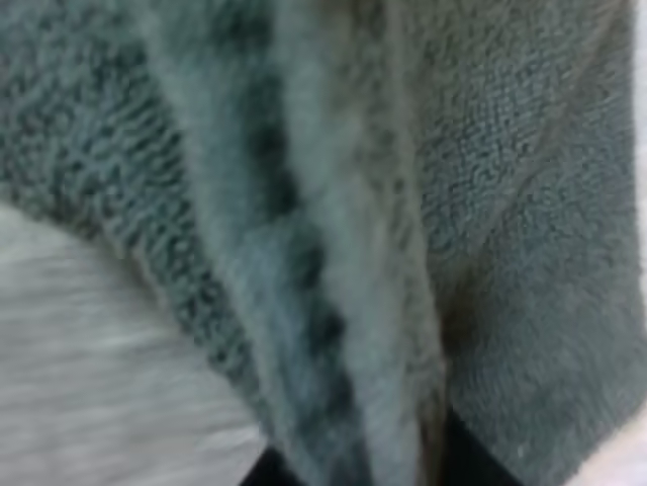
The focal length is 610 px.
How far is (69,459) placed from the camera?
10.4 centimetres

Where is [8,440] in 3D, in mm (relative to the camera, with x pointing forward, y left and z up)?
(98, 52, -30)

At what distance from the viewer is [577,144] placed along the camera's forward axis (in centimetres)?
12.8

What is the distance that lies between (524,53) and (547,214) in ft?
0.11

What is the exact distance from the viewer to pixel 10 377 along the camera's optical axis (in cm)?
9.7

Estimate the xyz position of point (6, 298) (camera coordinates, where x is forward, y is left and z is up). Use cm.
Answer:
(9.8, 5.2, -0.7)

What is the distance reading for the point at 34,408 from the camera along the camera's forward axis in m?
0.10

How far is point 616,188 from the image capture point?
0.13 meters

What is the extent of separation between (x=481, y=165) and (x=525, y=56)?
2.2 cm

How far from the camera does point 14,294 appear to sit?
0.10 metres

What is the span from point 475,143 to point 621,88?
3.6 cm

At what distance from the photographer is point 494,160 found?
11.8 centimetres

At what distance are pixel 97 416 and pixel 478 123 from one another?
87mm

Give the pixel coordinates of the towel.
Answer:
[334, 254]

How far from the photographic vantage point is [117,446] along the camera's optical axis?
0.11 meters
